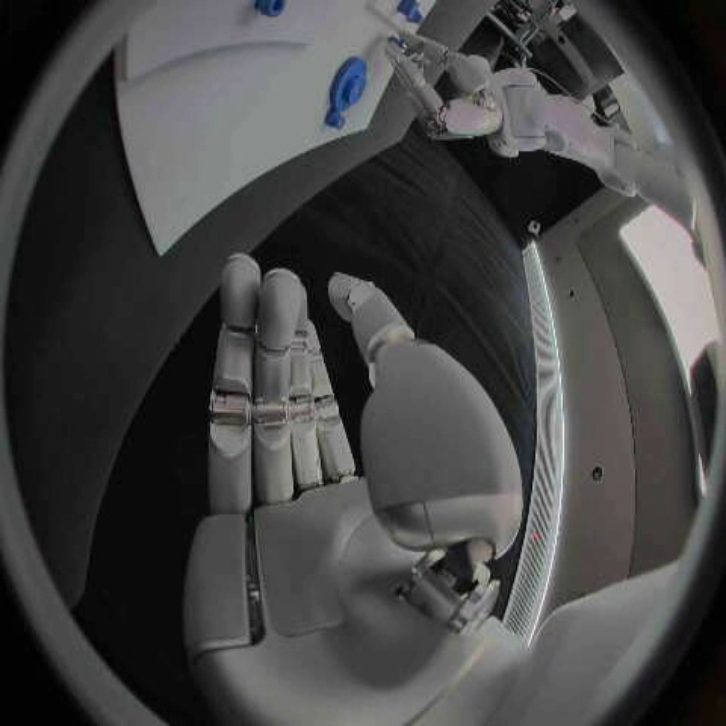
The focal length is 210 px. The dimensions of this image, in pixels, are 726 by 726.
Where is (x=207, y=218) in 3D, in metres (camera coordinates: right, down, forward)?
(-0.138, -0.107, 0.140)

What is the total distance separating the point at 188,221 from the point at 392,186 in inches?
50.72

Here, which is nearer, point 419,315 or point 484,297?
point 419,315

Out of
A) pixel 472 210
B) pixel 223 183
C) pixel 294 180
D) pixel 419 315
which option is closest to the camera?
pixel 223 183

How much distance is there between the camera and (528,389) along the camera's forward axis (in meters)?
1.276

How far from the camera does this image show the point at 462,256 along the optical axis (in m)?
1.223

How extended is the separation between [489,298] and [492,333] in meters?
0.240

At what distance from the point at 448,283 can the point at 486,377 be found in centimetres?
49.0

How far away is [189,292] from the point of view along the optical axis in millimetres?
173

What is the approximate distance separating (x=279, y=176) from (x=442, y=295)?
0.998 meters

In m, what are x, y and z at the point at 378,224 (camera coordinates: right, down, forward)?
(0.113, -0.554, 0.929)

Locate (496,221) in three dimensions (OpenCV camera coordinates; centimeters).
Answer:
(167.5, -134.4, 186.3)

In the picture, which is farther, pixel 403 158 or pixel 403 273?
pixel 403 158

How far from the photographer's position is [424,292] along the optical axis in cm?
95.4

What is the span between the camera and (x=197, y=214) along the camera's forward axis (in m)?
0.123

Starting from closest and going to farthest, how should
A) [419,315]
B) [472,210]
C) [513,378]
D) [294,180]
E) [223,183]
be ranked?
[223,183] → [294,180] → [419,315] → [513,378] → [472,210]

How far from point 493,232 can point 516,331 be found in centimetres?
96.0

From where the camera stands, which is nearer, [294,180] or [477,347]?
[294,180]

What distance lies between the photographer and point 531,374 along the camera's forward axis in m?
1.359

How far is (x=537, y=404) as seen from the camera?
129.4 cm

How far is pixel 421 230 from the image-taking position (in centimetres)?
107.7

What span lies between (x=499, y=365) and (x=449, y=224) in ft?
2.856

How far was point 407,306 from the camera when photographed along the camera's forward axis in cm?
88.3
